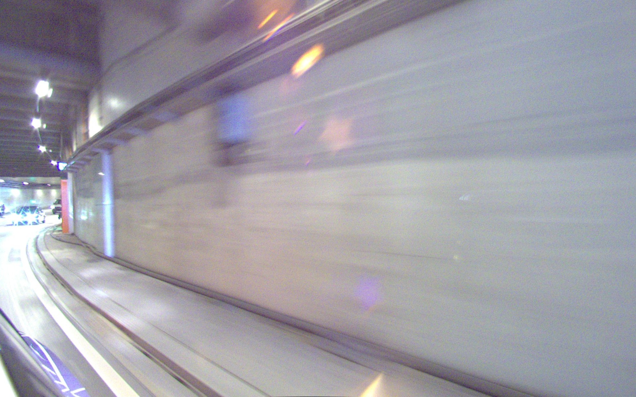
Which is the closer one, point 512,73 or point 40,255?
point 512,73

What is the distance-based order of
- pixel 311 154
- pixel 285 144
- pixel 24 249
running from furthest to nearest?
pixel 24 249
pixel 285 144
pixel 311 154

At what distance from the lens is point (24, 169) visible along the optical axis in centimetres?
3248

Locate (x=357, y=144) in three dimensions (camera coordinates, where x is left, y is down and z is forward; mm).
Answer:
(-425, -494, 3160)

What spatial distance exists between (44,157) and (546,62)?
3197cm

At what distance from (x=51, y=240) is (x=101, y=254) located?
765 cm

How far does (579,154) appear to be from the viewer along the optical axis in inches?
81.3

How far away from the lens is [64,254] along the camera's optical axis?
31.8 ft

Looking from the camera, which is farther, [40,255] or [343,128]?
[40,255]

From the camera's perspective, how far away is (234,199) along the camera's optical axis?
454 centimetres

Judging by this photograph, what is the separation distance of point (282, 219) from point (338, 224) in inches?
32.2

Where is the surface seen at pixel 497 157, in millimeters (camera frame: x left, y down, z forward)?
(-1321, -277, 2364)

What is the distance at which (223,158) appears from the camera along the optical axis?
4705 millimetres

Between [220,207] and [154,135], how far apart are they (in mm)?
2740

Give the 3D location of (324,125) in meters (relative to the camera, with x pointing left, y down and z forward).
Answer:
(-0.12, -0.72, 3.43)

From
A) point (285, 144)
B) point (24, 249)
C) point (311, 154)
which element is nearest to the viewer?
point (311, 154)

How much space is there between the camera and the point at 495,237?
237cm

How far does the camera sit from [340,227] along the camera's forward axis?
10.8 feet

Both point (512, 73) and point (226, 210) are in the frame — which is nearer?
point (512, 73)

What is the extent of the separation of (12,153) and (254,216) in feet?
89.5

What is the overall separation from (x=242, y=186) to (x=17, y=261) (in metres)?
8.82

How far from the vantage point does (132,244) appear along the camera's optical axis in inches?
293

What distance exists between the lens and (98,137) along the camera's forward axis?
28.0ft
